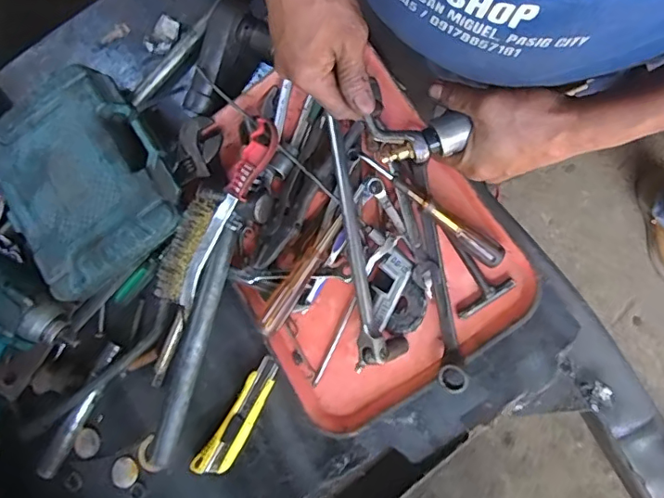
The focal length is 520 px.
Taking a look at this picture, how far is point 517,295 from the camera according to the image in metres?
0.558

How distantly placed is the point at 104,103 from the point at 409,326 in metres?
0.441

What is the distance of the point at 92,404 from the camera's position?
2.210 feet

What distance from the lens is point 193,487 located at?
654 mm

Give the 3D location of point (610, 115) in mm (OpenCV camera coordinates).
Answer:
(192, -93, 337)

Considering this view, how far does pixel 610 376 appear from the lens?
1.810 feet

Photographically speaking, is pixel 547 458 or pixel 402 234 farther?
pixel 547 458

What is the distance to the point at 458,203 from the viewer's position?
572mm

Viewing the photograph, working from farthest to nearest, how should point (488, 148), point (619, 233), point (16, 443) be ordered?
1. point (619, 233)
2. point (16, 443)
3. point (488, 148)

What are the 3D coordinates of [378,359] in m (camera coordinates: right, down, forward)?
(0.049, 0.106, 0.548)

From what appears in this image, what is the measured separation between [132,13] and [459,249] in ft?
1.782

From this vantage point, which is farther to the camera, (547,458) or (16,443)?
(547,458)

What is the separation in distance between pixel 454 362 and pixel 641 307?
33.05 inches

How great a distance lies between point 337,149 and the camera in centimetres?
58.0

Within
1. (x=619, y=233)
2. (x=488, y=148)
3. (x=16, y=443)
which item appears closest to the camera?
(x=488, y=148)

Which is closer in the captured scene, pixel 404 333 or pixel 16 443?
pixel 404 333

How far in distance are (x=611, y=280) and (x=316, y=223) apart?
0.876m

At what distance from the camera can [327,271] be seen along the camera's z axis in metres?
0.612

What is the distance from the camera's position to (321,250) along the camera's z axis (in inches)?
23.35

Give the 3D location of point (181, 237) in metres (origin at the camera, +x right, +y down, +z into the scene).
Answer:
(-0.172, -0.018, 0.617)

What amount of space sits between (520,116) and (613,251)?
0.987m

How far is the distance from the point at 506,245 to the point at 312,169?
9.22 inches

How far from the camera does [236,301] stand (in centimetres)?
64.4
